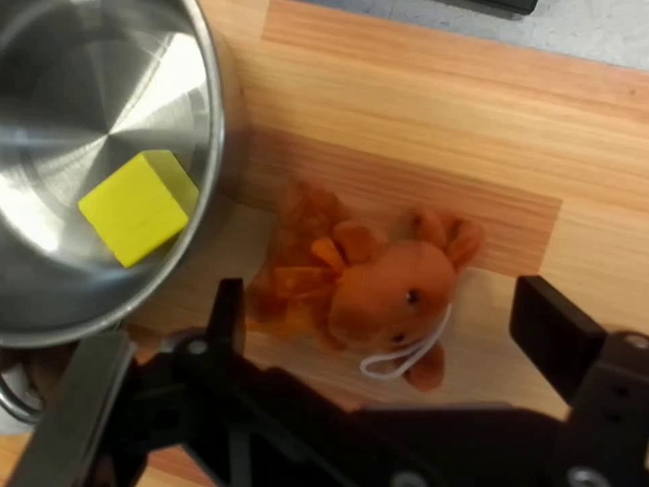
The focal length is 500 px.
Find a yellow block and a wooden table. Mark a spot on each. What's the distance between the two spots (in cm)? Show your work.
Yellow block: at (140, 207), depth ≈ 18.0 cm
Wooden table: at (409, 114), depth ≈ 18.9 cm
Offset across the image ≈ 10.6 cm
Depth offset = 18.9 − 18.0 = 0.9 cm
Straight-line distance = √(offset across the image² + depth offset²) = √(10.6² + 0.9²) = 10.6 cm
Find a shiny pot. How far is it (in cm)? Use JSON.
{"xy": [51, 114], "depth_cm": 20.6}
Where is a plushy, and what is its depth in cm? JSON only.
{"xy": [392, 291], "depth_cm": 17.1}
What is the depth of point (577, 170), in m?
0.18
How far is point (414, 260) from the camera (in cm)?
17.2
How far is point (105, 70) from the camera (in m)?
0.20
